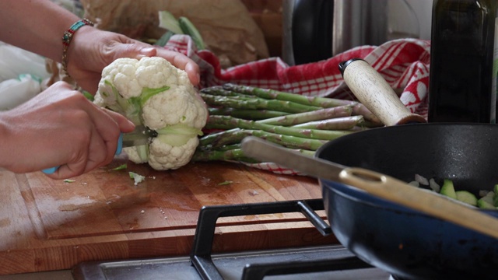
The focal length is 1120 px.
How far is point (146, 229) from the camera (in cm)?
125.9
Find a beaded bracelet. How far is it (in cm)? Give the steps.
Pixel: (69, 38)
Edges: (62, 68), (81, 19)
Span in the image = sqrt((81 - 62)^2 + (68 - 19)^2) = 53 px
Actual span ≈ 7.4 cm
Distance = focal length * actual span / span in the image = 1120 * 7.4 / 53 = 156.4 cm
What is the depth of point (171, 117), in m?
1.444
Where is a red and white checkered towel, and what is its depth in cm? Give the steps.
Pixel: (324, 75)
Edges: (165, 47), (426, 75)
Span in the image = sqrt((426 - 165)^2 + (75 - 47)^2) = 262 px
Actual span ≈ 38.5 cm
Distance = focal length * actual span / span in the image = 1120 * 38.5 / 262 = 164.6 cm
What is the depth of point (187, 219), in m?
1.287
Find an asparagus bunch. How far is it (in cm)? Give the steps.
Pixel: (275, 121)
Edges: (206, 124), (376, 117)
Span in the image = sqrt((376 - 206)^2 + (124 - 117)^2) = 170 px
Actual span ≈ 22.8 cm
Distance = focal length * actual span / span in the image = 1120 * 22.8 / 170 = 150.2 cm
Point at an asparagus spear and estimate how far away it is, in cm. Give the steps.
Pixel: (302, 99)
Edges: (222, 86), (380, 120)
Span in the image = sqrt((380 - 222)^2 + (120 - 86)^2) = 162 px
Actual span ≈ 22.1 cm
Distance = focal length * actual span / span in the image = 1120 * 22.1 / 162 = 152.8 cm
